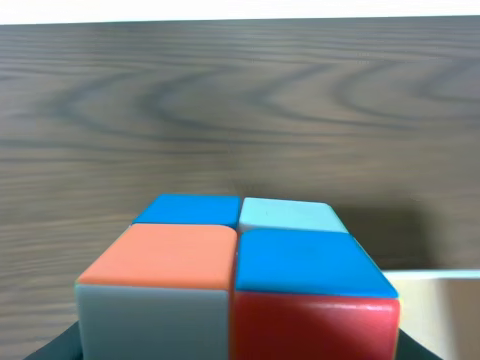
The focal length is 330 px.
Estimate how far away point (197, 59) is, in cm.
34.5
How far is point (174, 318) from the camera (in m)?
0.06
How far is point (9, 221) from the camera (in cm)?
27.7
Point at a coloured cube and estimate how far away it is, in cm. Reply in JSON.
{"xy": [266, 213], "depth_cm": 8.8}
